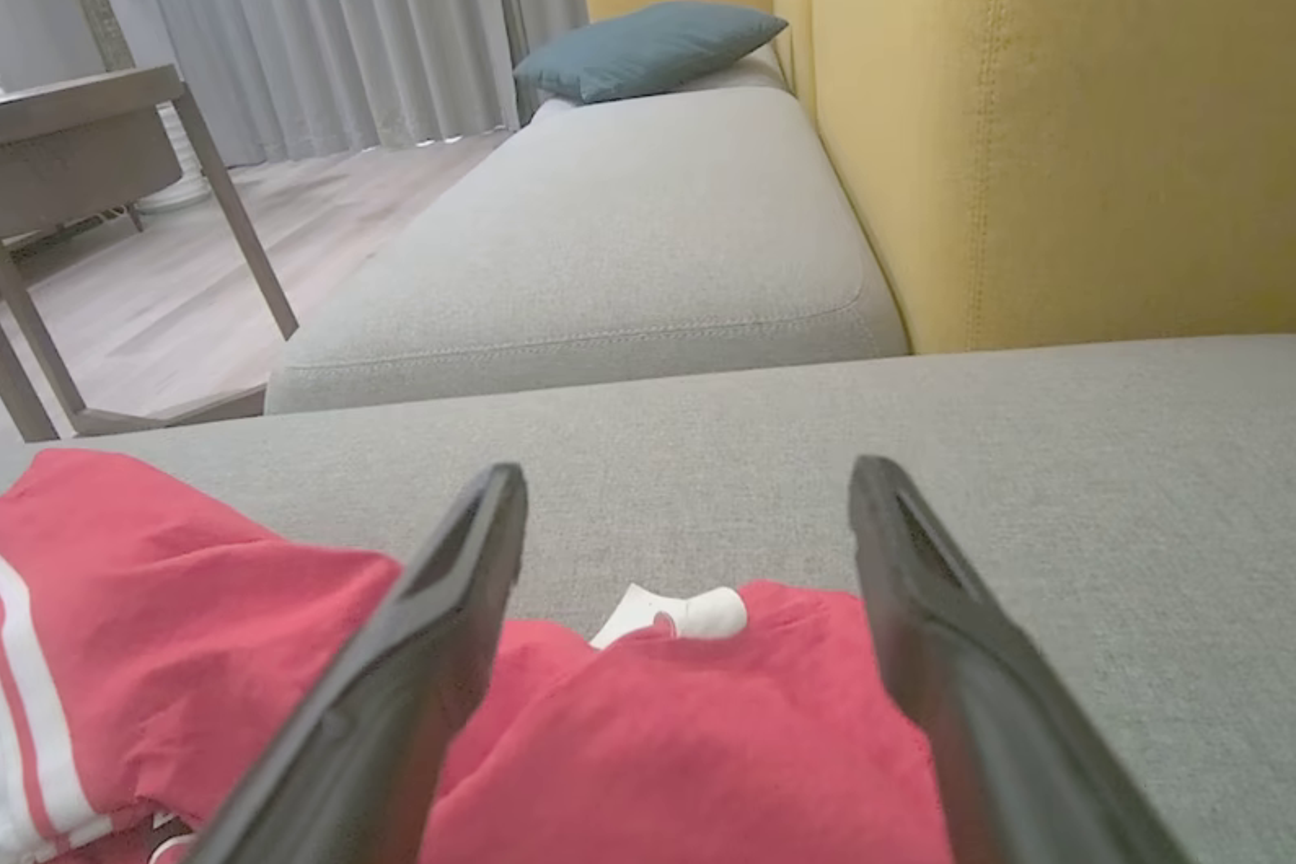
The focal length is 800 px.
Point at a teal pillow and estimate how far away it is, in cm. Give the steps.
Position in the image: (649, 49)
Opposite edges: (536, 86), (768, 14)
Apparent span = √((768 - 536)² + (86 - 14)²) = 243 px
Actual span ≈ 52.9 cm
Depth = focal length · actual span / apparent span = 800 · 52.9 / 243 = 174.2 cm
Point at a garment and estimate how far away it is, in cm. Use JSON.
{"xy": [685, 786], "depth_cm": 18.0}
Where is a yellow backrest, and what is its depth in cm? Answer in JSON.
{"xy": [1127, 4], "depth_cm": 45.7}
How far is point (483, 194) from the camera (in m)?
1.005
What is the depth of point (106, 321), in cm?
201.8
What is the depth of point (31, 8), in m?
2.886
